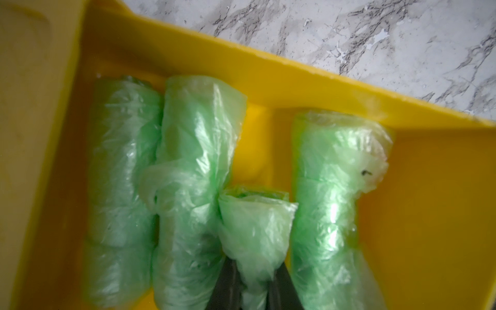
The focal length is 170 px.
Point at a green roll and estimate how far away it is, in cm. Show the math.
Pixel: (264, 243)
Opposite edges: (222, 245), (286, 253)
Apparent size = √((286 - 222)² + (253 - 245)²) = 64 px
Actual size ≈ 2.9 cm
Distance from the camera = focal length × actual size / apparent size = 170 × 2.9 / 64 = 7.7 cm
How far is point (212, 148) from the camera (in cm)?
8.8
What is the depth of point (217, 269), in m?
0.092
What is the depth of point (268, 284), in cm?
6.9
